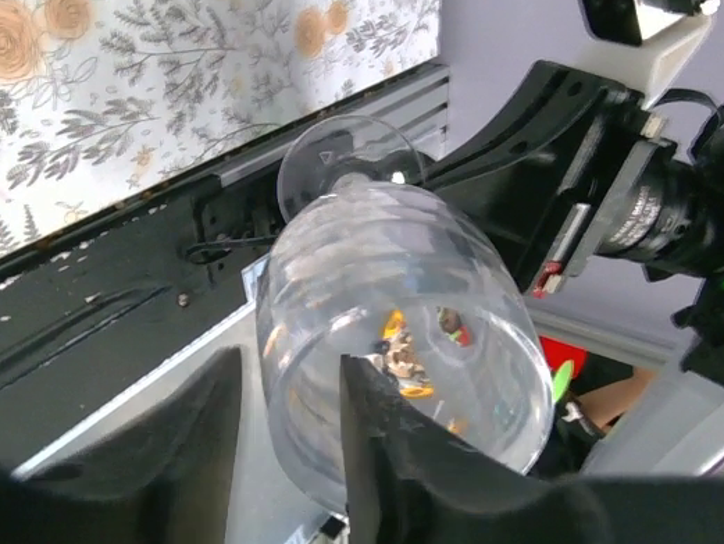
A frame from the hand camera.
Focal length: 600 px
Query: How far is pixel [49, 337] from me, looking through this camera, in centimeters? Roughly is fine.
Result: About 36 cm from the camera.
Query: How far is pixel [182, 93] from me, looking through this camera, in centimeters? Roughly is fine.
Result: About 40 cm from the camera.
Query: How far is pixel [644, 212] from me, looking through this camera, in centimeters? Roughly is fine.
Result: About 30 cm from the camera.
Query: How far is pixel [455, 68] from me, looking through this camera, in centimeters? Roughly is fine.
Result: About 73 cm from the camera.
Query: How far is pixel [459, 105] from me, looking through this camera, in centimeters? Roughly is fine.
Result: About 75 cm from the camera.
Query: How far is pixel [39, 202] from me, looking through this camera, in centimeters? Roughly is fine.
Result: About 33 cm from the camera.
